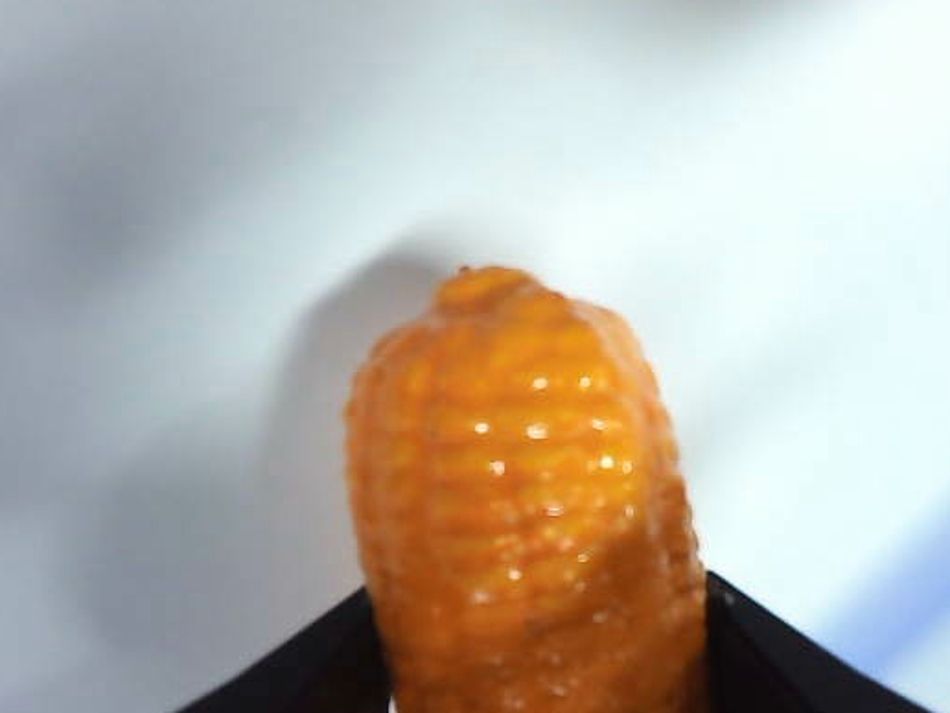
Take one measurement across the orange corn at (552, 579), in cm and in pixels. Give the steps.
Physical size ≈ 4.5 cm
Edge pixels: (376, 618), (695, 549)
Apparent size = √((695 - 376)² + (618 - 549)²) = 326 px
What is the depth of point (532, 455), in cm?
10.2
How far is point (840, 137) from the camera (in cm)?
17.5
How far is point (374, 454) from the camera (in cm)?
10.7
